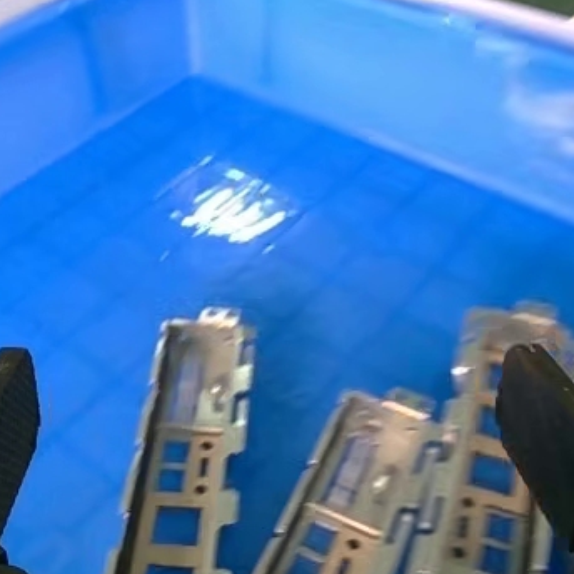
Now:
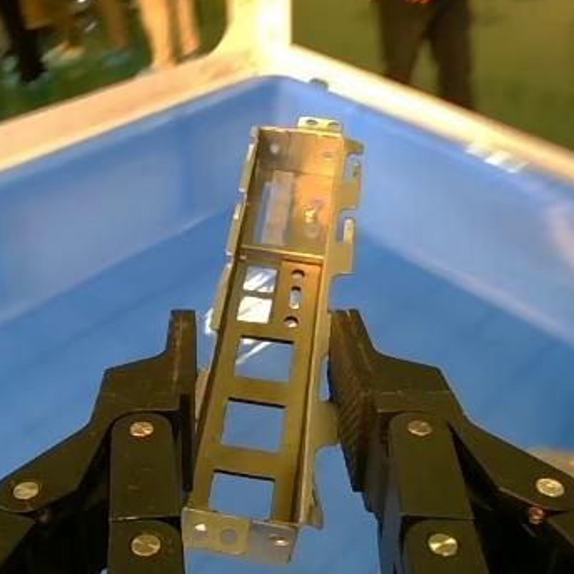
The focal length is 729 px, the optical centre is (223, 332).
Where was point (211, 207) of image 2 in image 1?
[133, 103]
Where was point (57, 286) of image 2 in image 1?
out of view
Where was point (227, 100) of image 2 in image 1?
out of view
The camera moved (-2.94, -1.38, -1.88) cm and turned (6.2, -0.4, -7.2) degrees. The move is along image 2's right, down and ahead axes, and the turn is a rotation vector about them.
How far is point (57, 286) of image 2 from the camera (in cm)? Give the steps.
Same point in image 1: out of view, so can't triangulate
Estimated depth ≈ 38.5 cm
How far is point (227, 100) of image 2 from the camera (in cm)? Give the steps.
Same point in image 1: out of view, so can't triangulate
Estimated depth ≈ 42.3 cm
